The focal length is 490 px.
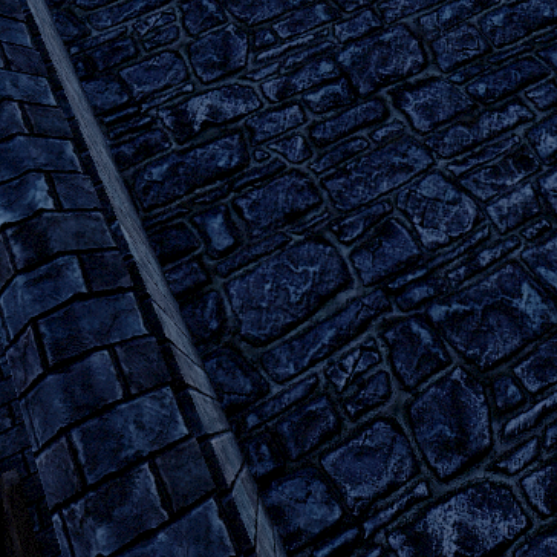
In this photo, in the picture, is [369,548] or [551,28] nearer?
[369,548]

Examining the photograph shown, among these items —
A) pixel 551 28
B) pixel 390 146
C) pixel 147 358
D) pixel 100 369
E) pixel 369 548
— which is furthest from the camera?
pixel 551 28

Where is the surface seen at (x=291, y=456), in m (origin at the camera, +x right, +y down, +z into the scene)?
(0.08, 1.09, 3.35)

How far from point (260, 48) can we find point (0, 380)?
3543mm

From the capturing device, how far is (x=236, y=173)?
3859 mm

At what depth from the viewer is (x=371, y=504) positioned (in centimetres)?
329

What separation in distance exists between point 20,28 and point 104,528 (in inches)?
84.6

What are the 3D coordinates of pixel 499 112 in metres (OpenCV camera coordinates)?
(1.92, -1.45, 4.08)

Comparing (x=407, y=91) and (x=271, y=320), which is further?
(x=407, y=91)

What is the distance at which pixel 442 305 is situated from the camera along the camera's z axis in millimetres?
3628

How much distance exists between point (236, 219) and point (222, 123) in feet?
2.92

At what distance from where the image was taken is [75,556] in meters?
1.64

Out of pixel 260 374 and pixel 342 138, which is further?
pixel 342 138

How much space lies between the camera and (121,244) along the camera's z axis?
2025 millimetres

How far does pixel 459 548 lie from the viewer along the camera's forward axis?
3249 millimetres

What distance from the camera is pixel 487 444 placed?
11.2 ft

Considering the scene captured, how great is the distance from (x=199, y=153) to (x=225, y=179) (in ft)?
1.07

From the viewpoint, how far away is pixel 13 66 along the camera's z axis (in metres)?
2.04

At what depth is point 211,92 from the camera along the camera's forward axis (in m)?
4.06

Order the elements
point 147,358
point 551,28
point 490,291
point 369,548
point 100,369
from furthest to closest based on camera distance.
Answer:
point 551,28, point 490,291, point 369,548, point 147,358, point 100,369

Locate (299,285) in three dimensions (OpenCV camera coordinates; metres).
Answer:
(0.15, 0.02, 3.64)

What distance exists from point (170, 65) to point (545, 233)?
3422mm

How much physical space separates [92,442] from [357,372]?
2178 mm
